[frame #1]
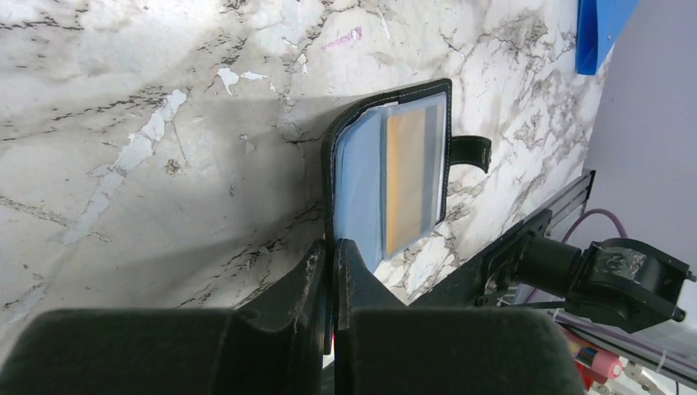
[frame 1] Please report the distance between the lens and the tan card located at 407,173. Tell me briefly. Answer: About 21.0 cm from the camera.
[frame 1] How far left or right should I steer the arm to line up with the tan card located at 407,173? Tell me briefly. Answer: Should be 4.0 cm to the right.
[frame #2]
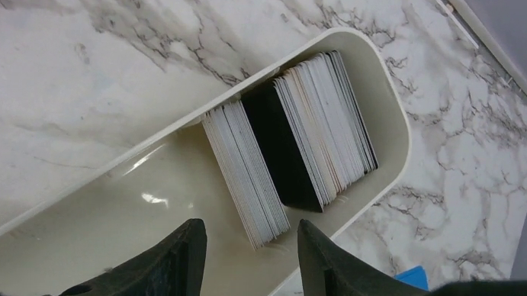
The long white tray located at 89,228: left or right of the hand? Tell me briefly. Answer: Left.
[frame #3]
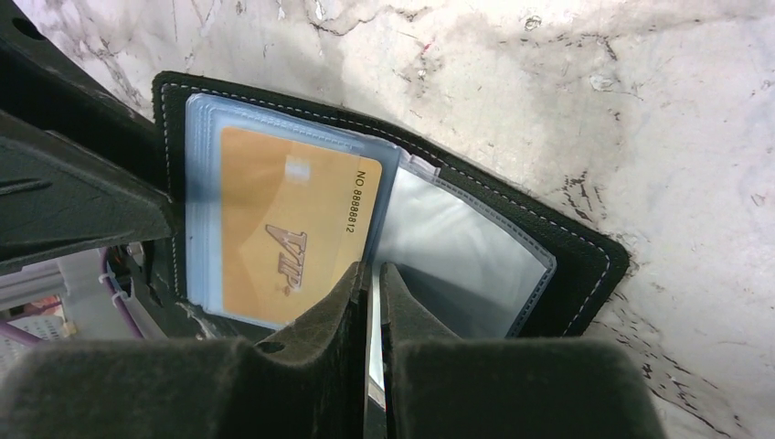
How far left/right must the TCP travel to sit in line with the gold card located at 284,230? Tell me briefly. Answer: 3.4 cm to the left, roughly.
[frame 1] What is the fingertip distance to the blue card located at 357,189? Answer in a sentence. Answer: The blue card located at 357,189 is 3.2 cm away.
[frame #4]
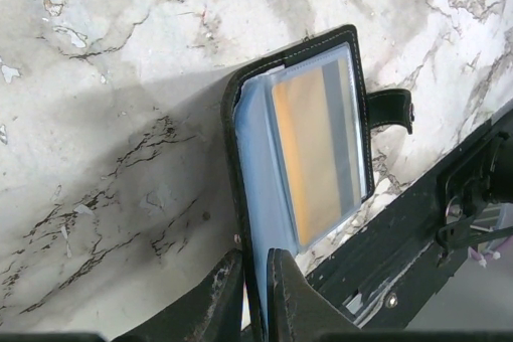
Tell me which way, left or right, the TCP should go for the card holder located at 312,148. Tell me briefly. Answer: Looks like right.
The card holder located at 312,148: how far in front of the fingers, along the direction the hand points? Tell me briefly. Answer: Roughly 7.2 cm.
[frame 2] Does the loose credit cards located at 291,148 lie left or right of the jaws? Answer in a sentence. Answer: I'd say right.
